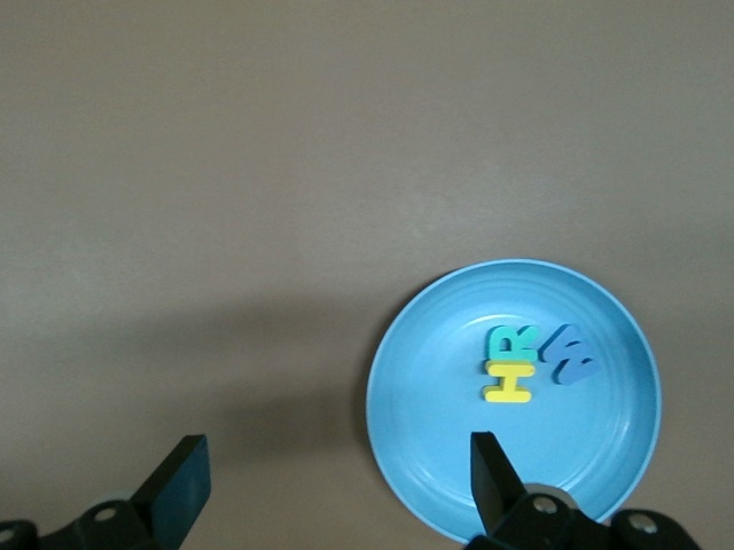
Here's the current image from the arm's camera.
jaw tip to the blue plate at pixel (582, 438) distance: 8.9 in
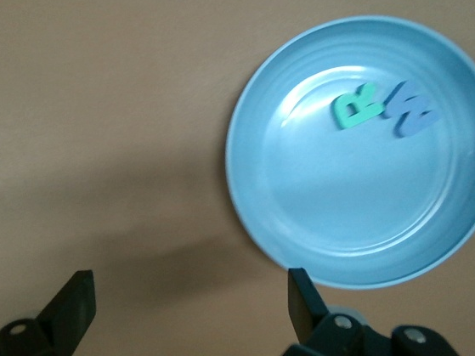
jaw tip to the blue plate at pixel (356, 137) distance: 6.6 in
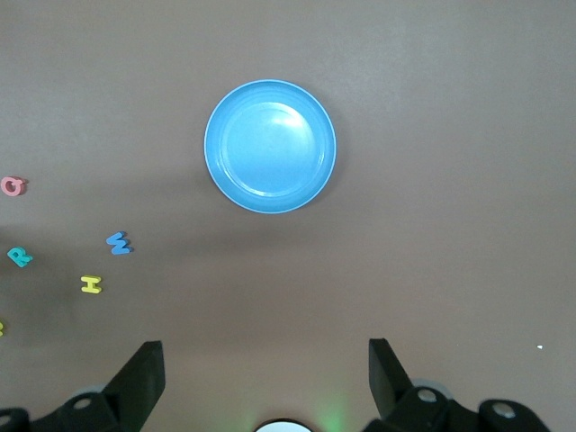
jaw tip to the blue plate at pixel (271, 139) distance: 16.2 in
